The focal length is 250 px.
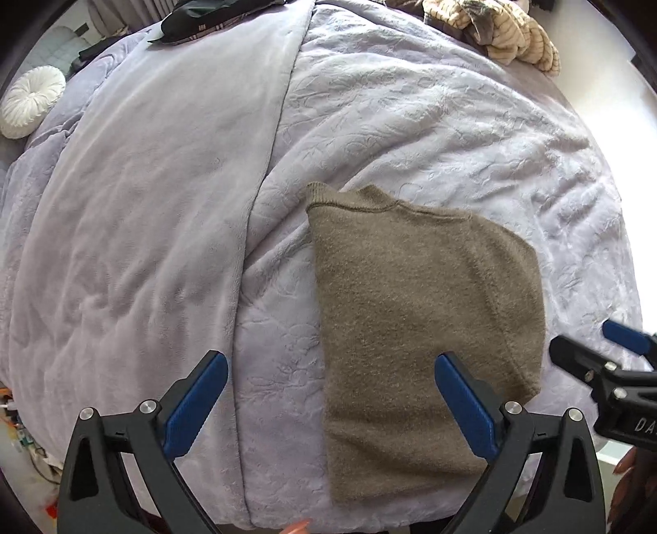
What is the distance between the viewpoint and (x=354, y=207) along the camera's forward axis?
23.6 cm

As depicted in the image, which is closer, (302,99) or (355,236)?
(355,236)

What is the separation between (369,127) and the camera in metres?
0.27

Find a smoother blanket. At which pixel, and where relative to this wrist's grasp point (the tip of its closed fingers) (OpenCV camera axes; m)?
[143,205], offset (-0.238, -0.129, 0.121)

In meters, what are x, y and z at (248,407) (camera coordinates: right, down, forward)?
(-0.079, 0.125, 0.215)

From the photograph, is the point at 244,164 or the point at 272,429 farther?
the point at 244,164

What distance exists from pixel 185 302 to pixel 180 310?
0.01 metres

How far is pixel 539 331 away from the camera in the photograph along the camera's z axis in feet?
0.59

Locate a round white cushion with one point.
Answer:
(30, 102)

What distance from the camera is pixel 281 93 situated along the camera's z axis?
0.29 m

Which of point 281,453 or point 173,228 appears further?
point 173,228

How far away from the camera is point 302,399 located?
0.22 m

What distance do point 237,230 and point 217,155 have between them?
119 millimetres

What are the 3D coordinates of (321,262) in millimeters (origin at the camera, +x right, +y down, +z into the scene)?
(-7, -14, 219)

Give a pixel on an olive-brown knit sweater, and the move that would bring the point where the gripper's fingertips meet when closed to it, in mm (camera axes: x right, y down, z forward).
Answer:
(423, 328), offset (75, 5, 59)

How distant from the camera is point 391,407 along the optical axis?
0.580ft

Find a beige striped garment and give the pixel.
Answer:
[513,32]

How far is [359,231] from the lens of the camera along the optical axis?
222 mm

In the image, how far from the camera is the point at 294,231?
239mm

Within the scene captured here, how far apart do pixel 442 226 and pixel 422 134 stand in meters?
0.14

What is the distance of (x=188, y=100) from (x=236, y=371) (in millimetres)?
402
